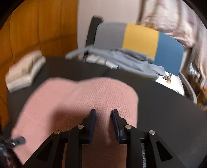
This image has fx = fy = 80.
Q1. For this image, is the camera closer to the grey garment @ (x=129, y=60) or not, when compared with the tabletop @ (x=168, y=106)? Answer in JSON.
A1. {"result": false}

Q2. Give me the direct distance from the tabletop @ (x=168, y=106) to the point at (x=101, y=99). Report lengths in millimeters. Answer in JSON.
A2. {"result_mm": 288}

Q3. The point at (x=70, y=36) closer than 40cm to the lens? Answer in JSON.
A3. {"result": false}

